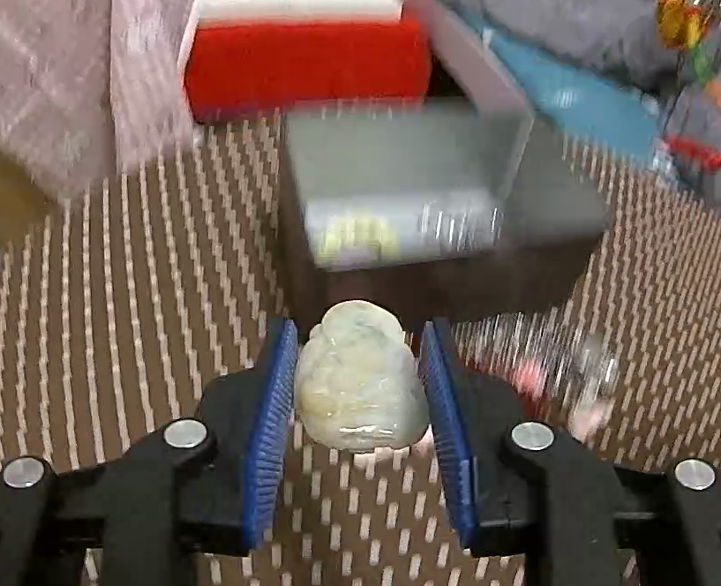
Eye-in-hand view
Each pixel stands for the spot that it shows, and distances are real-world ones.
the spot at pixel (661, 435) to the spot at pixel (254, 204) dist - 25 cm.
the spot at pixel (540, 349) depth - 26 cm.
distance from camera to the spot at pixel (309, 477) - 21 cm.
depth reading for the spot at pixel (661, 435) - 23 cm.
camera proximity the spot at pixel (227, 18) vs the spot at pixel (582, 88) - The spot at pixel (582, 88).
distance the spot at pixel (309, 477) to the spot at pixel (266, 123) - 24 cm.
